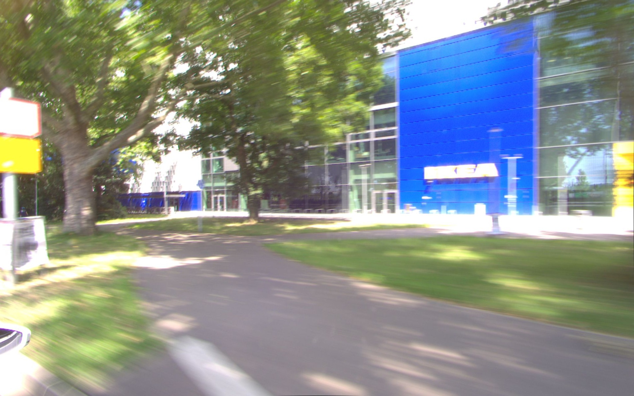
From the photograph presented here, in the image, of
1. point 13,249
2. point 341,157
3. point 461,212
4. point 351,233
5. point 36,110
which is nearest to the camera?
point 36,110

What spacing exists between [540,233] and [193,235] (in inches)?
710

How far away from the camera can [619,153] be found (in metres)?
22.6

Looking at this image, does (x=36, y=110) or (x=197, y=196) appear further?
(x=197, y=196)

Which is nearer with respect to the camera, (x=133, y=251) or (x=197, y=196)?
(x=133, y=251)

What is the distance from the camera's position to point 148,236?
16640mm

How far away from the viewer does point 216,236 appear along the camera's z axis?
16.9 meters

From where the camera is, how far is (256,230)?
64.3ft

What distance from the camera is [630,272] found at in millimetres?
4518

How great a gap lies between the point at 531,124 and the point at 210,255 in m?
26.4

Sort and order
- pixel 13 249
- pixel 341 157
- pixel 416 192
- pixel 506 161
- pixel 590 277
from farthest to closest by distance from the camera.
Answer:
pixel 341 157
pixel 416 192
pixel 506 161
pixel 13 249
pixel 590 277

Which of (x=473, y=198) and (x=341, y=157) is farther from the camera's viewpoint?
(x=341, y=157)

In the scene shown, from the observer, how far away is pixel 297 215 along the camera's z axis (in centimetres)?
3472

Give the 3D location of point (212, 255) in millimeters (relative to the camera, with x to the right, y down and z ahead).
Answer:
(-3248, 1535, 10023)

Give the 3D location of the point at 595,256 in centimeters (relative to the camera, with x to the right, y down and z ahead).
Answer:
(654, 117, 761)

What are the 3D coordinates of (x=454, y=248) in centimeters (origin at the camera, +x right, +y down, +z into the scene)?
(394, 124, 929)

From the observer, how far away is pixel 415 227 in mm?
19801

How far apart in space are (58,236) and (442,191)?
26.9 metres

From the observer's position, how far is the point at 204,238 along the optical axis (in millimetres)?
15759

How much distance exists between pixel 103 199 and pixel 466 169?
3781cm

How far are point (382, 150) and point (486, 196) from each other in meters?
14.7

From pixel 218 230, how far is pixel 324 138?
30.5 ft

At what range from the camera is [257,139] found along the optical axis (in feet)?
96.9
